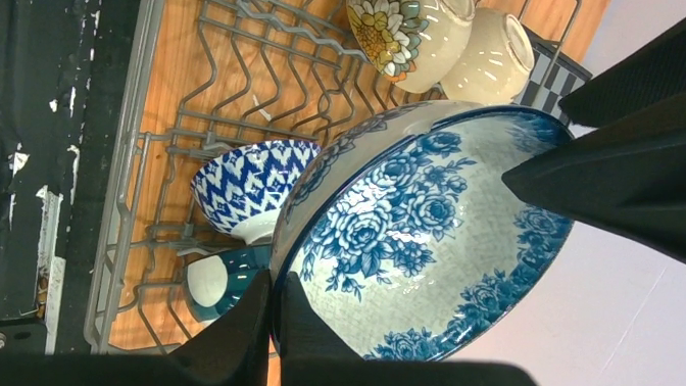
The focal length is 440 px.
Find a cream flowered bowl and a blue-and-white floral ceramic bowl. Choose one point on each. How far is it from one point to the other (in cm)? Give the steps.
Cream flowered bowl: pixel (409, 14), depth ~ 32.9 cm
Blue-and-white floral ceramic bowl: pixel (415, 247), depth ~ 19.5 cm
Gap across the image ~ 17.1 cm
Depth gap = 32.9 - 19.5 = 13.4 cm
Straight-line distance = sqrt(gap across the image**2 + depth gap**2) = sqrt(17.1**2 + 13.4**2) = 21.7 cm
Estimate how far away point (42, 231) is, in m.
0.323
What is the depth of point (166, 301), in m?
0.417
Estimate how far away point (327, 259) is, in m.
0.182
